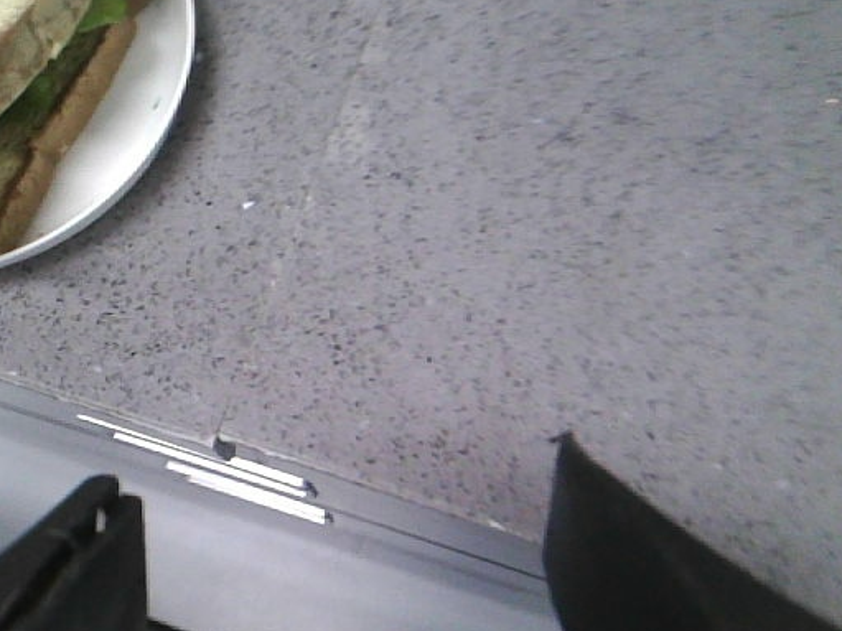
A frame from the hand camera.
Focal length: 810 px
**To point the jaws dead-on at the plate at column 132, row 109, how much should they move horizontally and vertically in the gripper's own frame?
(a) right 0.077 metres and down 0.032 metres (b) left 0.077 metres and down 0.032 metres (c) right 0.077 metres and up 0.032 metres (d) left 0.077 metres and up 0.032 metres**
d

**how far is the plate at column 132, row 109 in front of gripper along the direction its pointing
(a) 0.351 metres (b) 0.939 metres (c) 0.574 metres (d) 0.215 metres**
d

